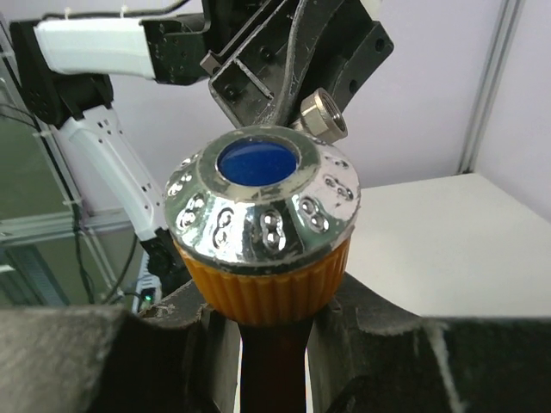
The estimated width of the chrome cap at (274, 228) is 3.8 cm.
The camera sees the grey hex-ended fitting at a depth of 14.9 cm.
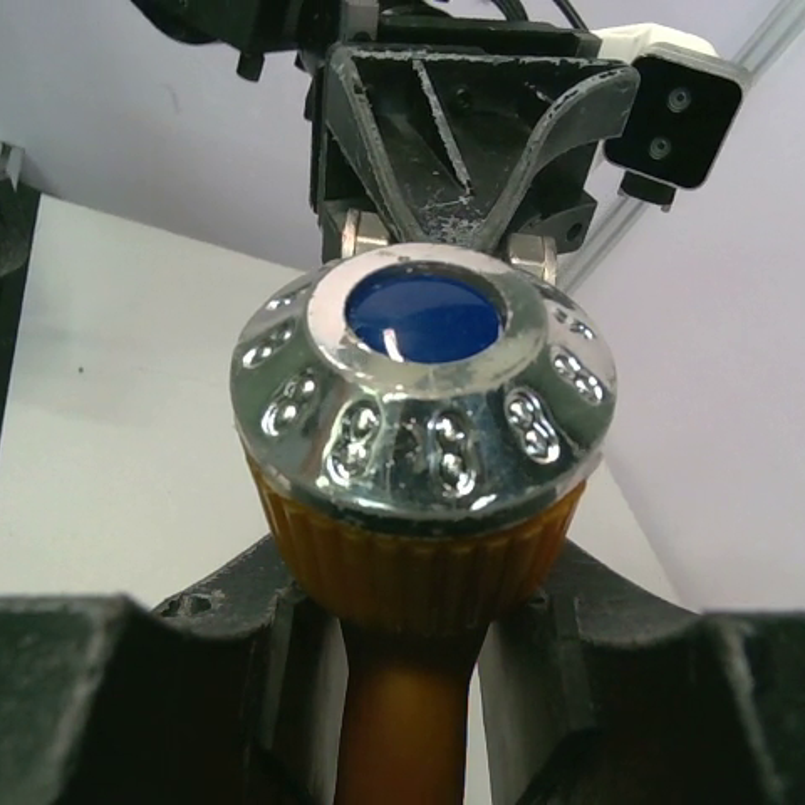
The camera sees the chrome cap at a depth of 6.8 cm.
